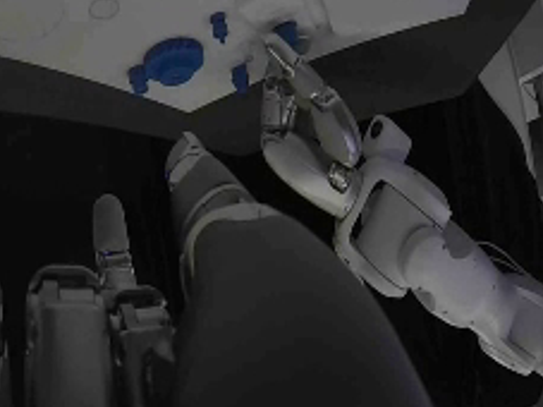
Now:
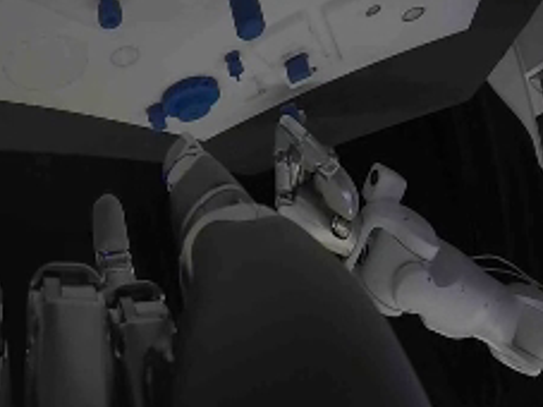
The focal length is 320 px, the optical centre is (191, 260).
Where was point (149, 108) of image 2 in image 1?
[130, 70]
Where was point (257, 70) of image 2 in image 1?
[243, 35]
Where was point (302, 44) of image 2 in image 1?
[291, 10]
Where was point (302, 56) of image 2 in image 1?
[291, 23]
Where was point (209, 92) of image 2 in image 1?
[193, 55]
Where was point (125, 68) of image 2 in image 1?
[104, 22]
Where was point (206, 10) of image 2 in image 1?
out of view
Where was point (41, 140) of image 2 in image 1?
[19, 98]
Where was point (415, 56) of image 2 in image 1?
[408, 38]
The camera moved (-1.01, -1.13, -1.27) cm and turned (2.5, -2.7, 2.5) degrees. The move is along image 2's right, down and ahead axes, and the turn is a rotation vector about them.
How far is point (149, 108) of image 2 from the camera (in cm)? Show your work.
Match in image 1: (130, 70)
Lens distortion: too large to triangulate
Depth by eye ≈ 33.2 cm
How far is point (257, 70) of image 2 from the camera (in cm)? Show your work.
Match in image 1: (243, 35)
Lens distortion: too large to triangulate
Depth by eye ≈ 31.2 cm
